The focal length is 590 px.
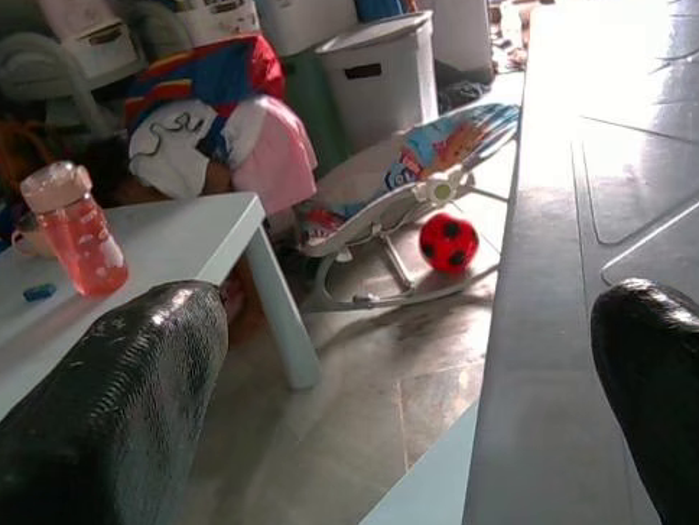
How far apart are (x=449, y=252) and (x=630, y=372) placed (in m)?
1.368

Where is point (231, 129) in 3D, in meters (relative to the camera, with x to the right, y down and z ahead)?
(-0.236, -0.267, 1.208)

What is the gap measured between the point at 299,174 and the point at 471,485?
46.82 inches

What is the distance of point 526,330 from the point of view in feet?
0.567

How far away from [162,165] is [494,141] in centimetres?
74.0

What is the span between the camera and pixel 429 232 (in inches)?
57.29

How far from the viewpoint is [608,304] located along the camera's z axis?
0.095 m

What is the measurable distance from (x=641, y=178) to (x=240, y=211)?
83.1cm

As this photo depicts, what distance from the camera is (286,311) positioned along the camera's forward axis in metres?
1.155

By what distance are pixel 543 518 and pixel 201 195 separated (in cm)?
115.1

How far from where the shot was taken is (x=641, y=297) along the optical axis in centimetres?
8.8

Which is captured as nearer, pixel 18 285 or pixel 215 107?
pixel 18 285

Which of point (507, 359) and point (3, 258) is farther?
point (3, 258)

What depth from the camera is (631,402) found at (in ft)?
0.289

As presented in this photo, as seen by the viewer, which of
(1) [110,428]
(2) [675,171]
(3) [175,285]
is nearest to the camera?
(1) [110,428]

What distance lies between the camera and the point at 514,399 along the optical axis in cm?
15.0

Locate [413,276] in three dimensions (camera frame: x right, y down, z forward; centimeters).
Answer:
(16.1, 3.7, 146.6)

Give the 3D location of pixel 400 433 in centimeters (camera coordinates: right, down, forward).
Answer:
(9.6, 31.8, 108.8)

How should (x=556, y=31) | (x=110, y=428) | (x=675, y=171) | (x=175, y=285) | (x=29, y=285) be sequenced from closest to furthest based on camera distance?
(x=110, y=428) < (x=175, y=285) < (x=675, y=171) < (x=556, y=31) < (x=29, y=285)

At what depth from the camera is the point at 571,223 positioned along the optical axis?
220 mm

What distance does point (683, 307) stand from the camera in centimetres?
8.1

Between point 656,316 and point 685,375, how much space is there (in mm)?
11
